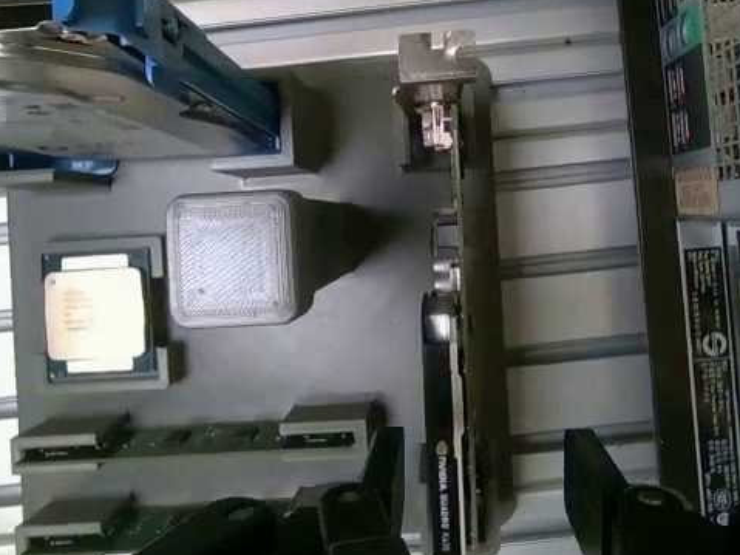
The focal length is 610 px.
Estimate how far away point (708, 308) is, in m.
0.247
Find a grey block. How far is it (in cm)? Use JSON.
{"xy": [230, 260], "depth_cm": 12.6}
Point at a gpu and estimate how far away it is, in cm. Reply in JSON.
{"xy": [441, 413], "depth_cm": 19.0}
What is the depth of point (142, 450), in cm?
24.3
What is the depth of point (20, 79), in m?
0.136
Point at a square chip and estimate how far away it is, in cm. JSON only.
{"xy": [96, 313], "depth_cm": 25.0}
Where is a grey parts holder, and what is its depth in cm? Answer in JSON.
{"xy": [346, 345], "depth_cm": 26.2}
